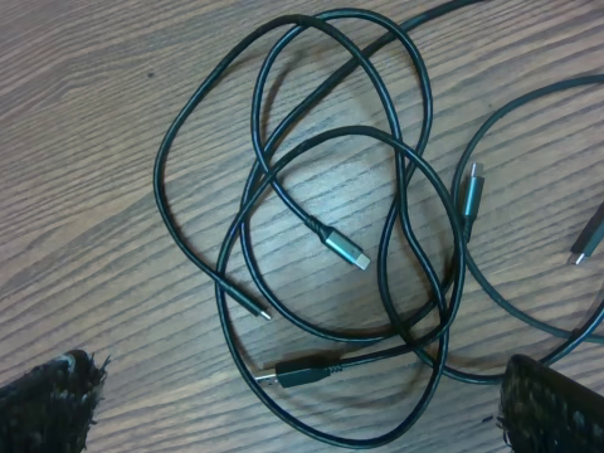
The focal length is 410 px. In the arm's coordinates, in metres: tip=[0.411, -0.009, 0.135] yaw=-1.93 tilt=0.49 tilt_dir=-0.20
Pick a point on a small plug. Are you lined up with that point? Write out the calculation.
Small plug: at (595, 228)
Going straight down, the gripper lands at: (328, 297)
Gap right in the image ≈ 0.143 m
Gap up in the image ≈ 0.040 m
Image right, in the arm's axes = (cos(yaw), sin(yaw)) = (cos(-1.93), sin(-1.93)) = (-0.352, -0.936)
Image up, in the arm's axes = (-sin(yaw), cos(yaw)) = (0.936, -0.352)
Move = gap right × image right + gap up × image up = 0.143 × (-0.352, -0.936) + 0.040 × (0.936, -0.352) = (-0.013, -0.148) m
Target = tip + move = (0.411, -0.009) + (-0.013, -0.148) = (0.398, -0.157) m
Length of the move = √((-0.013)² + (-0.148)²) = 0.149 m
Lined up (within 0.02 m)? 0.149 ≥ 0.02, so no
